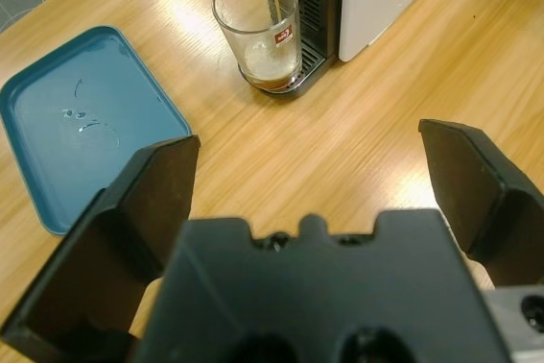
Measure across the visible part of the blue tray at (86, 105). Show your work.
Physical span: about 17.1 cm
Edges: (20, 168), (149, 74)
Span in pixels = sqrt((149 - 20)^2 + (168 - 74)^2) = 160 px
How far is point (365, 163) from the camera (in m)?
0.295
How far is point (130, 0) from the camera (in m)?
0.396
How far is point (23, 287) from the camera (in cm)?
26.5
